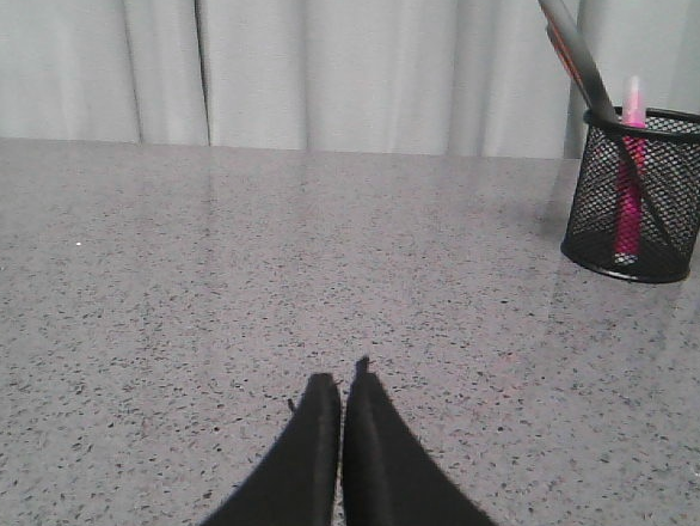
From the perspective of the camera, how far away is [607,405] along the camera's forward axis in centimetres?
26.4

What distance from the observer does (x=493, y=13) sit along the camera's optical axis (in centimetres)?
61.4

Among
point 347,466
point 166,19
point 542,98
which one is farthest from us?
point 542,98

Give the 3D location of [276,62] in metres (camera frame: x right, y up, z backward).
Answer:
(-0.076, 0.207, -0.605)

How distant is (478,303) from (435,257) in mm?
65

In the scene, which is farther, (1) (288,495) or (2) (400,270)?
(2) (400,270)

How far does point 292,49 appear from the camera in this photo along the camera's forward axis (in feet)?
1.991

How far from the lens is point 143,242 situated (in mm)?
398

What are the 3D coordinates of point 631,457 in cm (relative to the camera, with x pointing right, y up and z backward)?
(11.0, -7.6, -23.6)

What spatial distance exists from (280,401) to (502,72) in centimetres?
49.5

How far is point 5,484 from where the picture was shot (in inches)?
8.12

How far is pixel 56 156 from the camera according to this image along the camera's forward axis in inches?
22.43

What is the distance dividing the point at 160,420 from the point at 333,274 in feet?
0.509

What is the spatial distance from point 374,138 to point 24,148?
1.181 ft

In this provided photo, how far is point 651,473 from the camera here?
0.749 feet

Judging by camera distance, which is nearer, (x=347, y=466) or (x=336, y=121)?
(x=347, y=466)

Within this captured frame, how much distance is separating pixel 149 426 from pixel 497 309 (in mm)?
197

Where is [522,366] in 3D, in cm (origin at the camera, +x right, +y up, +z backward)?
(8.3, -5.0, -28.8)

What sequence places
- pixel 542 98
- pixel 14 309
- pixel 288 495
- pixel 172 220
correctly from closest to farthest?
pixel 288 495, pixel 14 309, pixel 172 220, pixel 542 98

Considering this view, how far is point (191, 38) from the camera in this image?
58.9cm

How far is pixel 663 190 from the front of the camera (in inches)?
14.17

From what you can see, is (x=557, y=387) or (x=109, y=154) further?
(x=109, y=154)

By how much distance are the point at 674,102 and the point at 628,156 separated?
1.166 ft
